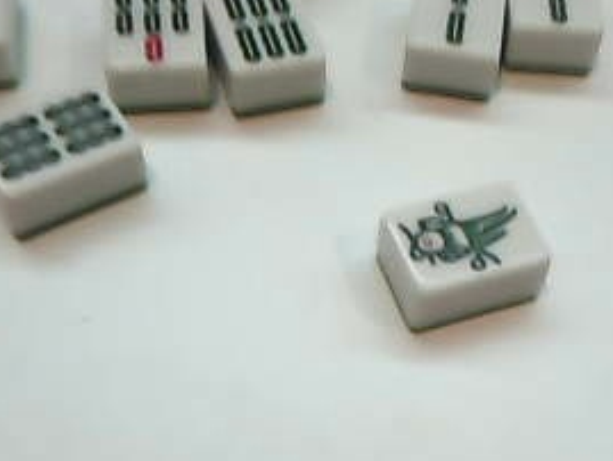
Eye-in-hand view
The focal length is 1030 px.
What's the camera's distance to the point at (525, 411)? (Unit: centimetres)
=> about 29.1 cm
If I drew a straight line from the point at (388, 51) to the point at (609, 103), how long would it be? (Unit: centimetres)
=> about 8.2 cm
What's the depth of the point at (609, 115) in this frame? (Unit: centimetres)
=> about 36.3 cm
Would you say the point at (112, 384) lies more than 52 cm from where the camera is?
=> no
Checking: how far is the point at (167, 192) from my camera right now? (Unit: centimetres)
=> about 33.7 cm
depth from camera for the point at (609, 103)
(Unit: centimetres)
=> about 36.6 cm
How far from the point at (559, 21) is the point at (525, 411)? (Unit: centimetres)
=> about 14.5 cm
